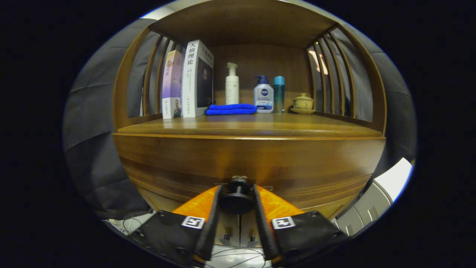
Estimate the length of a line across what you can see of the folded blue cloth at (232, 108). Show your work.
Physical size ≈ 13.7 cm
Opposite edges: (205, 110), (257, 108)
Apparent size = √((257 − 205)² + (110 − 108)²) = 52 px
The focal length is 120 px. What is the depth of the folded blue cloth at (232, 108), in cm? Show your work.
Distance = focal length × physical size / apparent size = 120 × 13.7 / 52 = 31.6 cm
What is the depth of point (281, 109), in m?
0.371
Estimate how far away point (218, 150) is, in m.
0.136
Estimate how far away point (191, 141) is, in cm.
13.6
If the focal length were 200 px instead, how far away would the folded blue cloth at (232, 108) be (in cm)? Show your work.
Distance = focal length × physical size / apparent size = 200 × 13.7 / 52 = 52.7 cm
